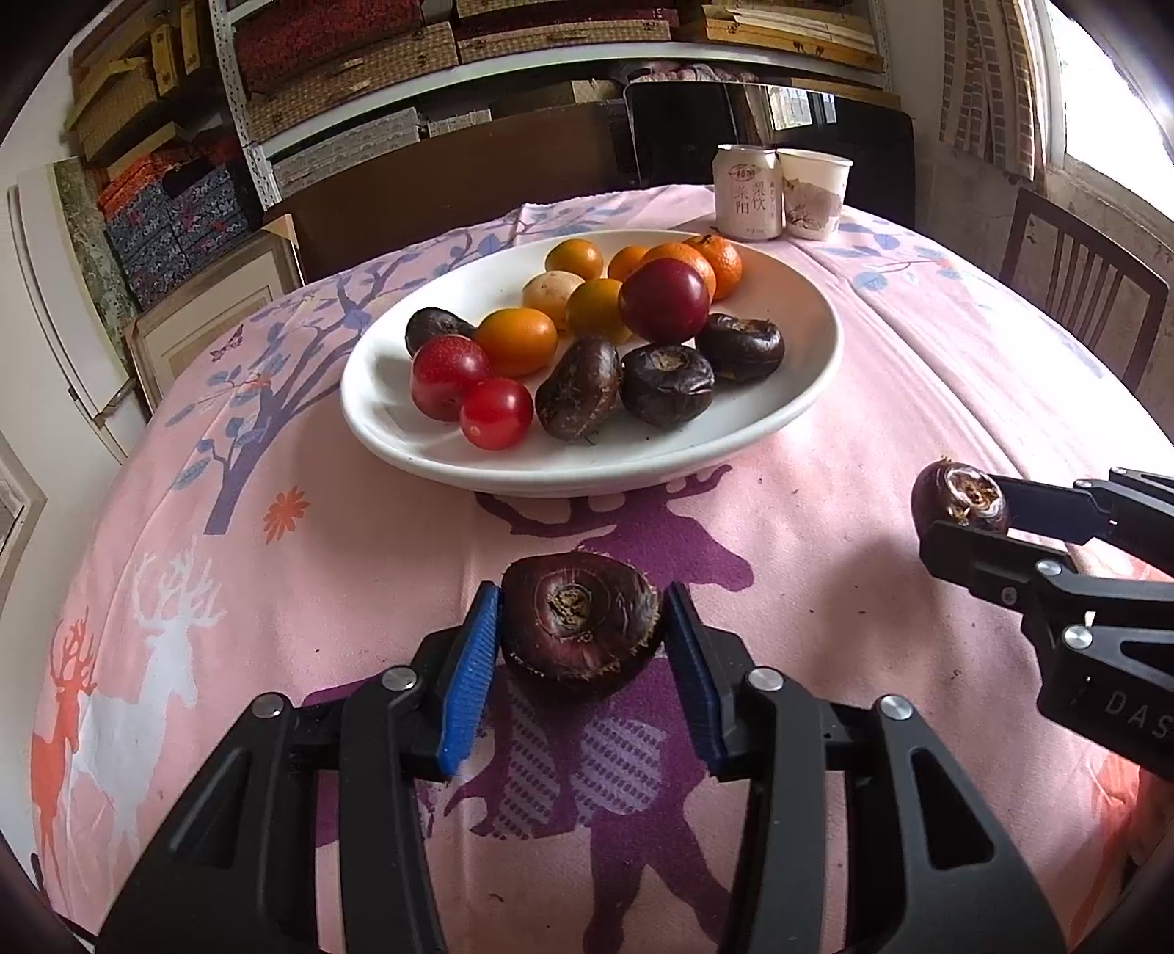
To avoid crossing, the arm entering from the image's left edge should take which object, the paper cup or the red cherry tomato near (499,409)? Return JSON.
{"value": "the red cherry tomato"}
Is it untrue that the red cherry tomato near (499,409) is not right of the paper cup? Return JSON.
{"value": "no"}
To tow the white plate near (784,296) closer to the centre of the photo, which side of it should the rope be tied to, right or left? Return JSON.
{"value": "left"}
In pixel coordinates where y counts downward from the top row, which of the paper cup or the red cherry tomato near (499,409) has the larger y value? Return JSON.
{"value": "the red cherry tomato"}
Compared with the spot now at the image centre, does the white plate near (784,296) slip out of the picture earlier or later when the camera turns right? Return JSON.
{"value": "later"}
